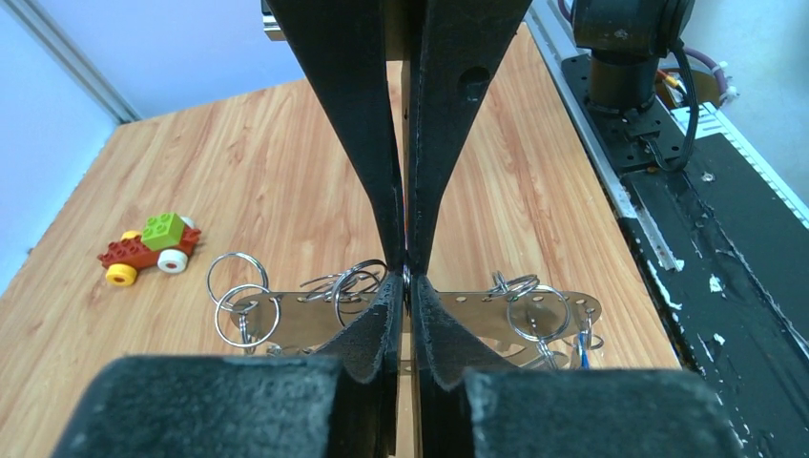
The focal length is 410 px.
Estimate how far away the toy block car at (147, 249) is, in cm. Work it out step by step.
True size ≈ 11.2 cm
Opposite edges: (101, 263), (198, 235)
Size in pixels = √((198 − 101)² + (263 − 235)²) = 101 px
Distance = focal length × true size / size in pixels = 410 × 11.2 / 101 = 45.5 cm
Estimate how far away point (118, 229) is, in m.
0.531
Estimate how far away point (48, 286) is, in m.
0.494
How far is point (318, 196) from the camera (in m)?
0.475
